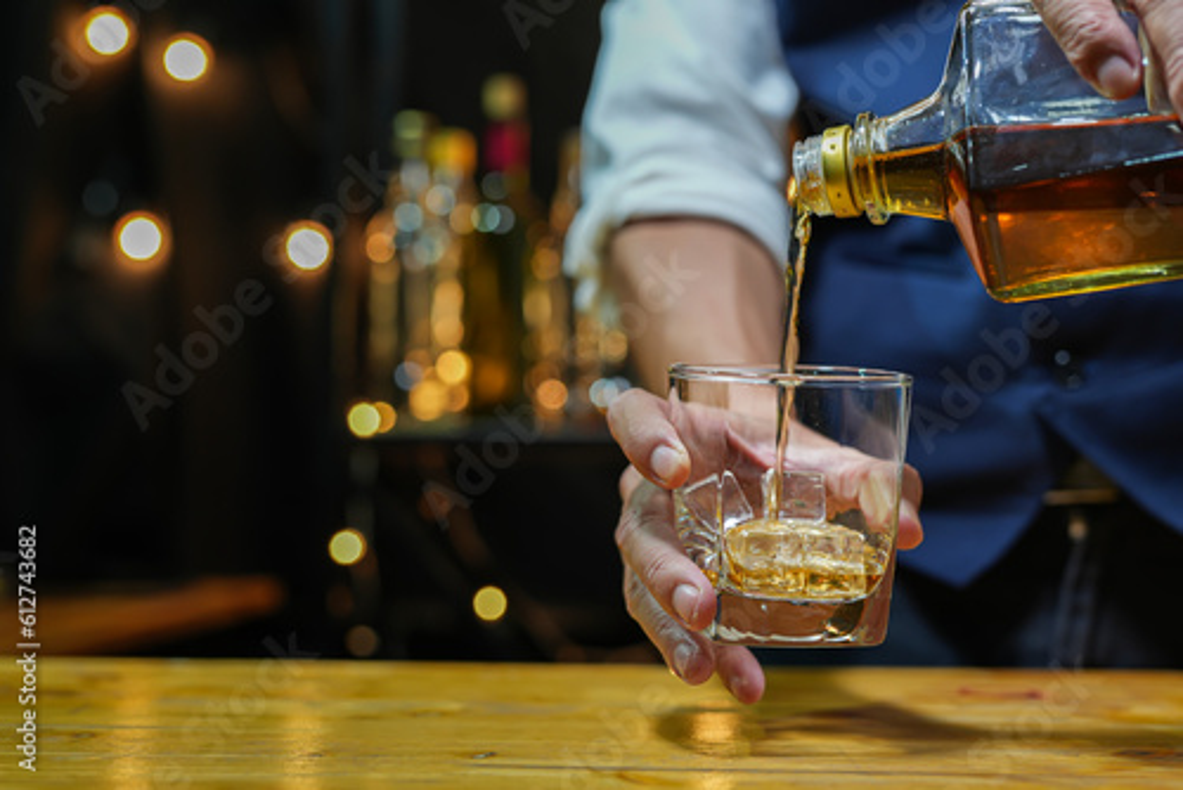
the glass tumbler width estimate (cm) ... 7.6
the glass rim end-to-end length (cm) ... 8.2
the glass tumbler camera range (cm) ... 65.2
